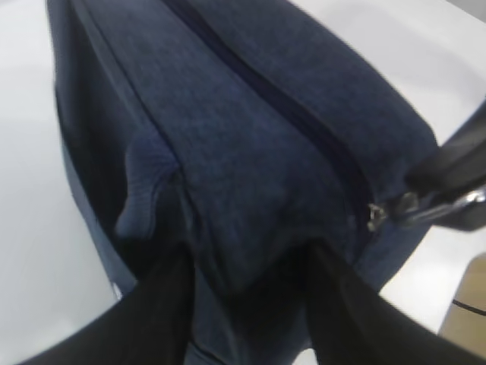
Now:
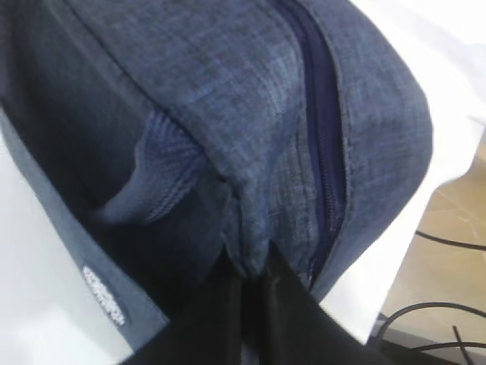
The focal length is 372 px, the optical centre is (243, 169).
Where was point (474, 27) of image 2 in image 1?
out of view
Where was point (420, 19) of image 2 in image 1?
[447, 87]
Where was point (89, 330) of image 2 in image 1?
out of view
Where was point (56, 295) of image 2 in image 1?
hidden
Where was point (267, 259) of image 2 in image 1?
on the gripper
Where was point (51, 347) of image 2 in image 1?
out of view
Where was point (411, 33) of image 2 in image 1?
[438, 100]
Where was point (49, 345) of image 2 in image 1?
out of view
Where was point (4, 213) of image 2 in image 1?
[47, 254]
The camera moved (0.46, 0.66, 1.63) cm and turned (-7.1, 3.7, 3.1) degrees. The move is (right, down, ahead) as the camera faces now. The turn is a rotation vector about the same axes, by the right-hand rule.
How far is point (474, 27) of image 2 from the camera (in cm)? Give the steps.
In image 1: out of view, so can't triangulate
Depth ≈ 51.6 cm
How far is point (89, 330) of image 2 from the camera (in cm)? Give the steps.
In image 1: out of view, so can't triangulate
Depth ≈ 25.0 cm
